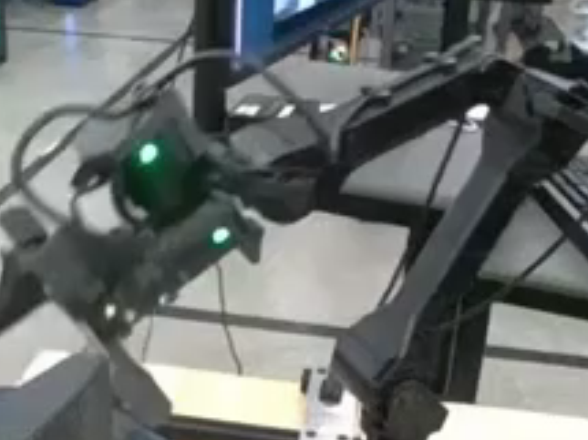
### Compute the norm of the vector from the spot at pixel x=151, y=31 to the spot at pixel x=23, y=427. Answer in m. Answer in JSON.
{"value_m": 5.97}

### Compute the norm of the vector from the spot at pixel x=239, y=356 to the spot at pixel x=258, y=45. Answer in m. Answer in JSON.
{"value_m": 1.59}

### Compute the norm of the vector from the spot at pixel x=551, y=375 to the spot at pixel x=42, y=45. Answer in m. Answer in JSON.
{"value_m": 4.09}

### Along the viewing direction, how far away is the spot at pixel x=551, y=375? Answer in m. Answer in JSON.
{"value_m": 2.64}

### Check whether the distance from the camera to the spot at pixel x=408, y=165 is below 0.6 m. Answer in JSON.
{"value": false}

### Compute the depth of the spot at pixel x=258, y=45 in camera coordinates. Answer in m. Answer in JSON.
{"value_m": 1.19}

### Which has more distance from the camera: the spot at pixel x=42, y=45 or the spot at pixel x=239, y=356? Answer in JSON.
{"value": "spot at pixel x=42, y=45"}

